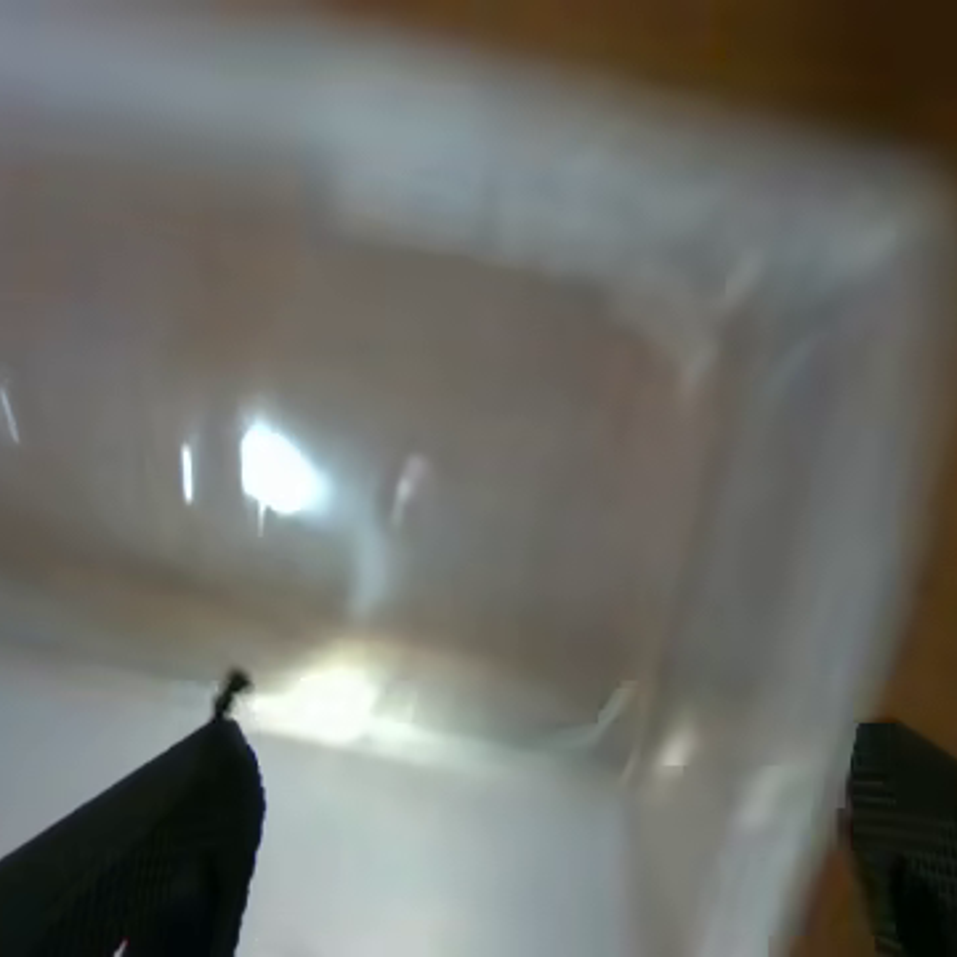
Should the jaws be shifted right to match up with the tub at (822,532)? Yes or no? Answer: Yes.
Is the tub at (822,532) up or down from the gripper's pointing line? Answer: down
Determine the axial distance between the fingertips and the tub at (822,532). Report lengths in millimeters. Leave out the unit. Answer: 152
